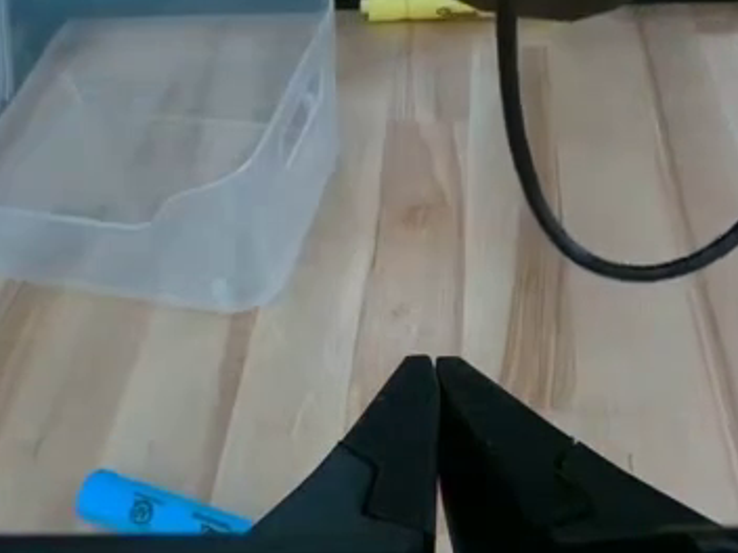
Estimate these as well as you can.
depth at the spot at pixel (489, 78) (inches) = 15.0
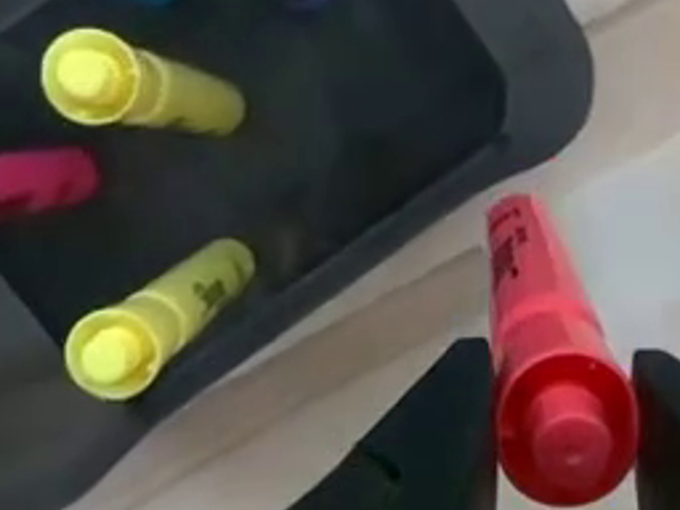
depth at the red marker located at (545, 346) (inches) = 3.9
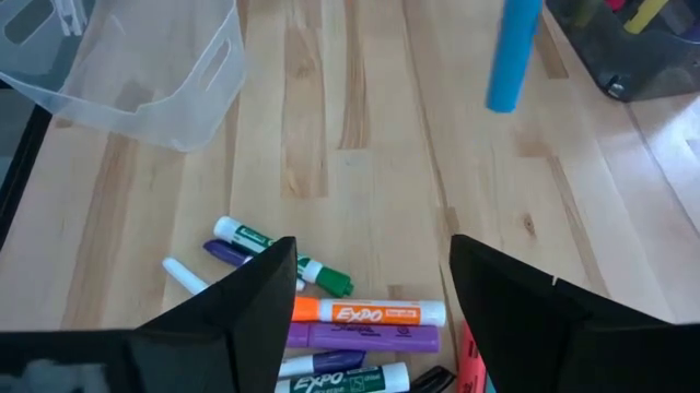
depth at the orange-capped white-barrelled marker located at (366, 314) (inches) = 10.1
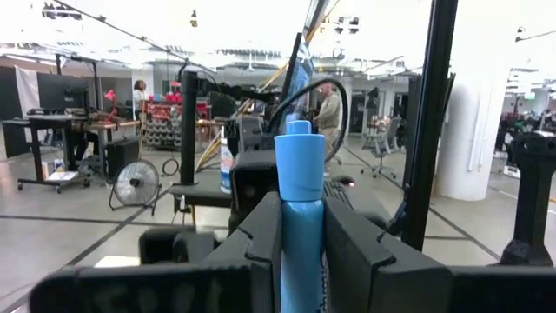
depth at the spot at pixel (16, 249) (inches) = 90.4
